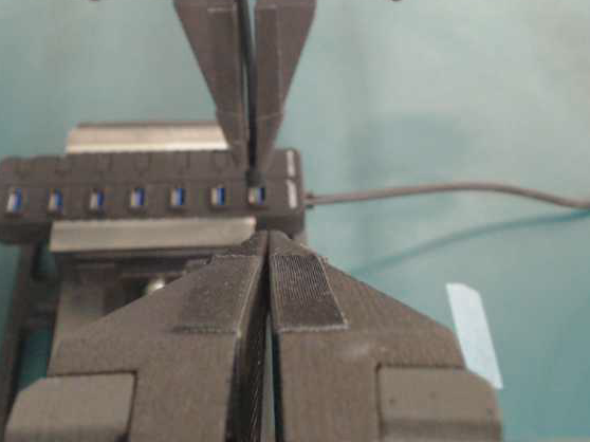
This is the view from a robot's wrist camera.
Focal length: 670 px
Is pixel [187, 14] located more distant from the camera compared to the long black fixed hub at [146, 197]?
(a) No (b) Yes
a
I need to know which is nearer the camera, pixel [348, 164] or pixel [24, 333].
(a) pixel [348, 164] (b) pixel [24, 333]
b
What's the range from the camera to pixel [113, 361]?
(a) 0.04 metres (b) 0.08 metres
b
